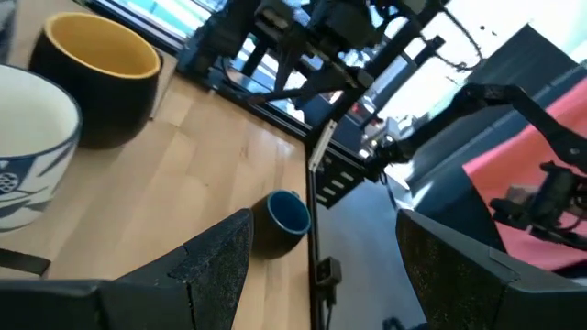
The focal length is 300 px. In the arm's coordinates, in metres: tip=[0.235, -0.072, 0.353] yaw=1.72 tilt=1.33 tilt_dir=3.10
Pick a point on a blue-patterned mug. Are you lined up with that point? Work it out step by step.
Blue-patterned mug: pixel (39, 111)
Going straight down, the gripper lands: below the picture
Offset right in the picture ~ -0.141 m
Offset up in the picture ~ 0.103 m
Picture right, in the arm's axes = (cos(yaw), sin(yaw)) = (cos(1.72), sin(1.72)) = (-0.149, 0.989)
Picture up, in the arm's axes = (-sin(yaw), cos(yaw)) = (-0.989, -0.149)
Move = offset right * picture right + offset up * picture up = -0.141 * (-0.149, 0.989) + 0.103 * (-0.989, -0.149) = (-0.081, -0.155) m
Target = tip + move = (0.235, -0.072) + (-0.081, -0.155) = (0.154, -0.227) m
Length of the move = sqrt((-0.081)**2 + (-0.155)**2) = 0.175 m
Lined up (within 0.02 m)? 0.175 >= 0.02, so no
